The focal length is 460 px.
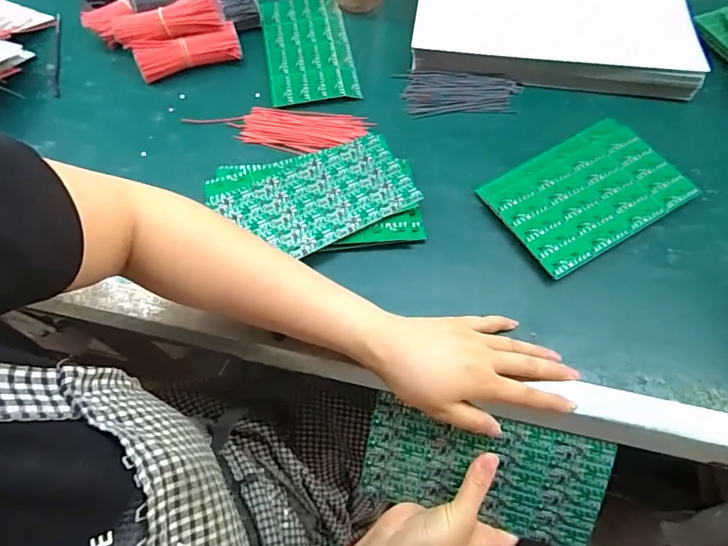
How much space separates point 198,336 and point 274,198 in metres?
0.149

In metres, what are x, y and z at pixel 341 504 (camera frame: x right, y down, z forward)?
(-0.024, 0.248, 0.488)

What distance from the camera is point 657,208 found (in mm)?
445

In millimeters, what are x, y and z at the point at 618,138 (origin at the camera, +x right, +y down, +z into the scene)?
(273, -144, 489)

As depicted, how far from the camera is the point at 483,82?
53.7 centimetres

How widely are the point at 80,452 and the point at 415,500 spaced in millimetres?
283

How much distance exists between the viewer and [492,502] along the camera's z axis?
379mm

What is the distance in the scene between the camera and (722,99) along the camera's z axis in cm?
53.7

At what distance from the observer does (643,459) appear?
0.889 metres

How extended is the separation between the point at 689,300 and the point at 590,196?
0.430 ft

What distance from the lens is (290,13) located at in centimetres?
59.1

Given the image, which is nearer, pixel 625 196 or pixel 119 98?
pixel 625 196

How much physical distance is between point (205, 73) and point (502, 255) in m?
0.418

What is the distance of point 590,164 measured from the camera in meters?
0.472

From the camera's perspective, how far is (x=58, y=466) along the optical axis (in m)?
0.183

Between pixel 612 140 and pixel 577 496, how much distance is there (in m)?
0.357

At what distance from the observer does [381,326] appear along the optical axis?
35.0 centimetres

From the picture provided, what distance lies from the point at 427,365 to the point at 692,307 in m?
0.268

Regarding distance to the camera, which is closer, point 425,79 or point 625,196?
point 625,196

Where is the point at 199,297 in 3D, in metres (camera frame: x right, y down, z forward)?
(-0.117, 0.017, 0.324)

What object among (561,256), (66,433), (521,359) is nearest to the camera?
(66,433)

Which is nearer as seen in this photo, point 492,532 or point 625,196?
point 492,532

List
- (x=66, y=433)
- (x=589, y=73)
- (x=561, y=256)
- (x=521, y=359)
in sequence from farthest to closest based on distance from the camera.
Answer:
1. (x=589, y=73)
2. (x=561, y=256)
3. (x=521, y=359)
4. (x=66, y=433)
